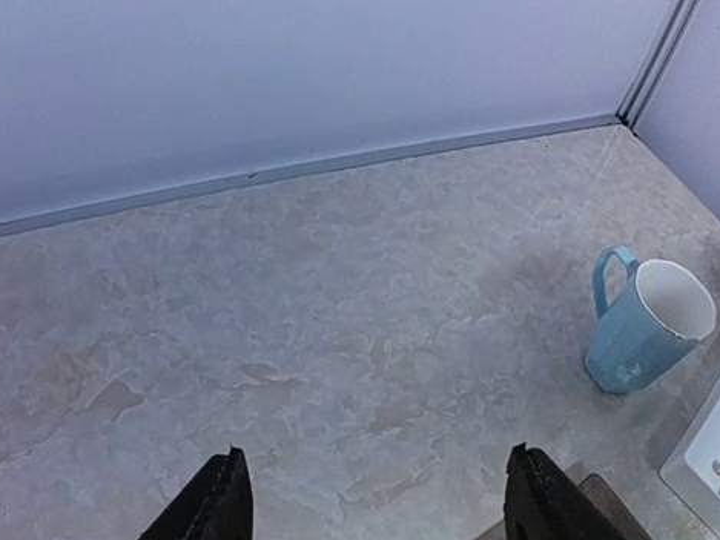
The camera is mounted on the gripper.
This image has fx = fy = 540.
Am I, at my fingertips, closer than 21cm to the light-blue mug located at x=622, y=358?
No
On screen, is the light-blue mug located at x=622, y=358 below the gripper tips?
No
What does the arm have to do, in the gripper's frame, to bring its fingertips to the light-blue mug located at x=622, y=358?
20.7cm right, 20.0cm down and 24.5cm forward
